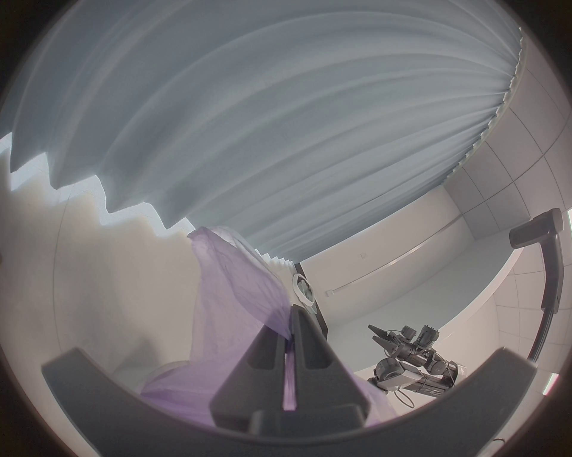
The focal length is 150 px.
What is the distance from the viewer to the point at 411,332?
31.7cm

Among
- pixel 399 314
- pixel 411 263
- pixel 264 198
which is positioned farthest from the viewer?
pixel 411 263

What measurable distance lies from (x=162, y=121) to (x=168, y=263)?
0.456 meters

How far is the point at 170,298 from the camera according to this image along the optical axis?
0.406 m

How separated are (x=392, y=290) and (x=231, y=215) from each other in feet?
6.890

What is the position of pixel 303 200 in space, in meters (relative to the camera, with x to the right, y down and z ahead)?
(0.084, -0.139, 0.749)

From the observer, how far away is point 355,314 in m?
1.752

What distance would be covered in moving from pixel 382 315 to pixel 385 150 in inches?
71.83

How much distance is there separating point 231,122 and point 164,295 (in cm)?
54.4

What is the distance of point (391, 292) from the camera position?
167.2cm

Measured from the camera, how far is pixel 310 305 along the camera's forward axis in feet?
5.230

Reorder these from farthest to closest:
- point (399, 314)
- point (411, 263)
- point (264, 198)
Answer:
point (411, 263)
point (399, 314)
point (264, 198)

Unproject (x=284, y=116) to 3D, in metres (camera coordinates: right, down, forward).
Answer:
(-0.004, -0.312, 0.369)

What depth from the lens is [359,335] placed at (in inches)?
52.00

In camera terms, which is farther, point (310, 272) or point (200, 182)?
point (310, 272)

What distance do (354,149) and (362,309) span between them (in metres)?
1.953

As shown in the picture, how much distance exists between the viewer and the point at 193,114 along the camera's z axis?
0.707 ft

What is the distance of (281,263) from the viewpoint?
159.1 cm

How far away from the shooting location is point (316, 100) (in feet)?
1.165

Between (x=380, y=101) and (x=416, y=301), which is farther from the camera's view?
(x=416, y=301)

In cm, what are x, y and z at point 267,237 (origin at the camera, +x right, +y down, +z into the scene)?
(-11.9, 5.8, 98.5)

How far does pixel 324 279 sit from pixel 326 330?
70.6cm
